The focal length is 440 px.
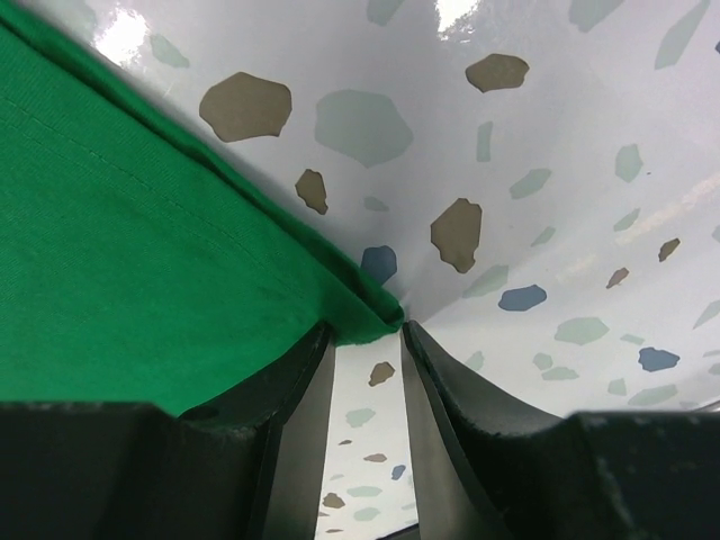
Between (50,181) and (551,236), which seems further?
(551,236)

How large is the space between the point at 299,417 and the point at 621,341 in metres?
0.138

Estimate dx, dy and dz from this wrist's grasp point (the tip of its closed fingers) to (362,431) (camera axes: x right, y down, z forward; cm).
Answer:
(-0.1, 5.1, 4.8)

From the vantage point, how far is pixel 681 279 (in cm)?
14.7

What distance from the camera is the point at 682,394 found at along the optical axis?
7.64 inches

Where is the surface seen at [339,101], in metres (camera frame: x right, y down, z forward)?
(-0.007, -0.041, 0.102)

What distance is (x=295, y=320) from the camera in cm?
14.5

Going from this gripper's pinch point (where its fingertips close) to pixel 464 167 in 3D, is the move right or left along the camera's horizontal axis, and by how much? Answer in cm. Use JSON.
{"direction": "right", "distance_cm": 2.6}

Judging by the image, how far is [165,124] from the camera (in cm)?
10.1

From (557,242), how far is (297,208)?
3.07 inches

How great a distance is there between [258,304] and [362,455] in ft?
0.360

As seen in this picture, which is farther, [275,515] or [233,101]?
[233,101]

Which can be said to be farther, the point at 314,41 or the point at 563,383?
the point at 563,383

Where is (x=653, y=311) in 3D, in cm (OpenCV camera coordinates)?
(10.1, 1.2, 15.6)

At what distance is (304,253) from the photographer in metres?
0.124

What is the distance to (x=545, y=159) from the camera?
11.5 cm

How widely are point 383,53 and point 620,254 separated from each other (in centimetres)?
9.7

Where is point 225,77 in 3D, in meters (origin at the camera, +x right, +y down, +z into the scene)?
(-0.032, -0.044, 0.097)

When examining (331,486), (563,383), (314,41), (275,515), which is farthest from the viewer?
(331,486)

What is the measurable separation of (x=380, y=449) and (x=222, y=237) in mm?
135

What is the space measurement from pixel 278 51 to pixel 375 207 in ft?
0.149

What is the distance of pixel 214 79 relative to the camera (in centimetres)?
9.7

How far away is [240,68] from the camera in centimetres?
9.6

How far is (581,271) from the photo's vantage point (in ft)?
0.465

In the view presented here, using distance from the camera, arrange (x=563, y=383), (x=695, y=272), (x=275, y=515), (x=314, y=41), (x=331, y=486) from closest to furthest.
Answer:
(x=275, y=515) < (x=314, y=41) < (x=695, y=272) < (x=563, y=383) < (x=331, y=486)

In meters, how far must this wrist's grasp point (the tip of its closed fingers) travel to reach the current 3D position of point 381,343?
0.013

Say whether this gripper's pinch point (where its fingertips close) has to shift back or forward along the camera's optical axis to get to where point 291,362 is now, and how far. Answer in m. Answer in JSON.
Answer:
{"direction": "back", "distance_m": 0.046}
